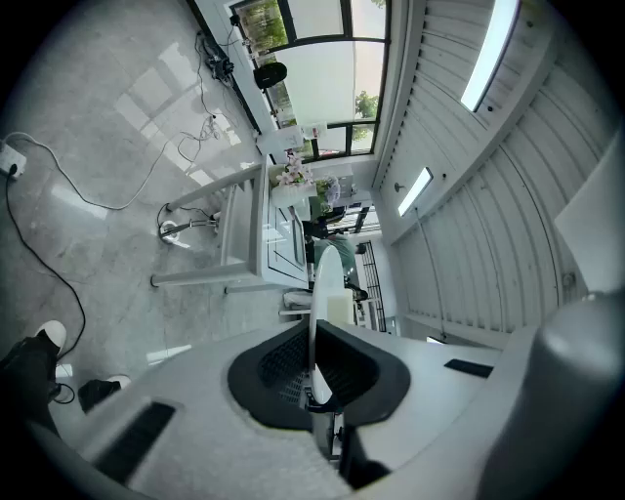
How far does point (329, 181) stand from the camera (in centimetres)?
57.1

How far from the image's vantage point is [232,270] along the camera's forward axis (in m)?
0.499

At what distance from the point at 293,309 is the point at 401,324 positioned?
10.100ft

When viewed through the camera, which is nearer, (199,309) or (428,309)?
(199,309)

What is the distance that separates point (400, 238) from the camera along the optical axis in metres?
3.416

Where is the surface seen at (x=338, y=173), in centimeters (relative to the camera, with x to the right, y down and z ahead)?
(64.0, -181.1, 338.5)

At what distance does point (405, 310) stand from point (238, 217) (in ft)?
14.316

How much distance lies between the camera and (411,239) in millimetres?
3064

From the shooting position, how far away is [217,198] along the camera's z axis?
4.232 ft

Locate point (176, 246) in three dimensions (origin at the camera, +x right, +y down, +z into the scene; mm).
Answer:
(-941, -2, 810)

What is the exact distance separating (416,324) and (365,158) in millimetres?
4384

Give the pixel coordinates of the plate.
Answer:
[317, 292]

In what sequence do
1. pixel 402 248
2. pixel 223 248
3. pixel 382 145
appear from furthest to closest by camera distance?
pixel 402 248 → pixel 382 145 → pixel 223 248

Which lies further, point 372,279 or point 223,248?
point 372,279

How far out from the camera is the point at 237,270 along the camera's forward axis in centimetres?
49.5

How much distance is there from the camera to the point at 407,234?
3.162 meters

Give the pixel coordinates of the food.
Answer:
(338,311)

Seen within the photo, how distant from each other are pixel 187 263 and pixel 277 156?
9.724 ft

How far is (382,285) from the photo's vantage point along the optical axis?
7957mm
